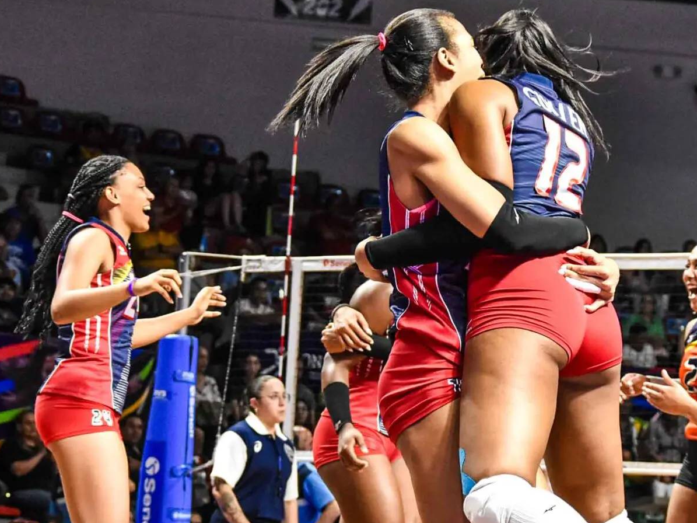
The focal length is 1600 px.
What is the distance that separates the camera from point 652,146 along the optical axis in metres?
23.3

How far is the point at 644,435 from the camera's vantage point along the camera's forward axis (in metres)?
14.6

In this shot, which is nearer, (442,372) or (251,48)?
(442,372)

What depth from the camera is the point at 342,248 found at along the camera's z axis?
20.6m

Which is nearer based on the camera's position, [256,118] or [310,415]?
[310,415]

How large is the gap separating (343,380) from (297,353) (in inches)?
176

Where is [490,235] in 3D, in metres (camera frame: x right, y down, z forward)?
(0.33, -0.06, 3.76)

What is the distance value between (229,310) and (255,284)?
247 cm

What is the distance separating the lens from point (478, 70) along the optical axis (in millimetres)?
4200

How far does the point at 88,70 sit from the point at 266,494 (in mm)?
13006

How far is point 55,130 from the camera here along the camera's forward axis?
20.9 m

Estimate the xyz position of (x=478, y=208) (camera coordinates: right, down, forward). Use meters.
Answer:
(0.30, -0.12, 3.73)

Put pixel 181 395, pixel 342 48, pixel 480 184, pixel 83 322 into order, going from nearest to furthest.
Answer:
pixel 480 184 → pixel 342 48 → pixel 83 322 → pixel 181 395

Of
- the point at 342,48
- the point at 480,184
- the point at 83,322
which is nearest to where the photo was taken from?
the point at 480,184

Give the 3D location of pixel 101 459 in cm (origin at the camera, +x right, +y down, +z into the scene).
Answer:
(-93, 75, 606)

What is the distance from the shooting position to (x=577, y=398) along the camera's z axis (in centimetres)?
412

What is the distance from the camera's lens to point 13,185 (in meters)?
20.5

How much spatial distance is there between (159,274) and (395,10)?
17.0 meters

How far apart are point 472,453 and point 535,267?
0.50m

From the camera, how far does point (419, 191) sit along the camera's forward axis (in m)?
3.96

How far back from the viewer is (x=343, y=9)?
73.4 ft

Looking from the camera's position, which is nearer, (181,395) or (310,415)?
(181,395)

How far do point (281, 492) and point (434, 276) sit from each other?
6.06 m
